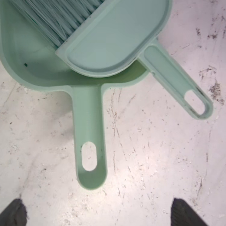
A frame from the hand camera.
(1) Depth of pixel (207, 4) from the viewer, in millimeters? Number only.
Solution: 226
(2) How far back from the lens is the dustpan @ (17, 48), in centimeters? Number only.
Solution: 18.1
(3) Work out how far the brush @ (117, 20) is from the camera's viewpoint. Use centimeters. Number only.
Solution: 17.9
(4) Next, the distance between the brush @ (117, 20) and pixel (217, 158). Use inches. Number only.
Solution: 7.9
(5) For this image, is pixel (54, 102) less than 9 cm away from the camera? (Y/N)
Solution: N
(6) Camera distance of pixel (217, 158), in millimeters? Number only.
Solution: 267
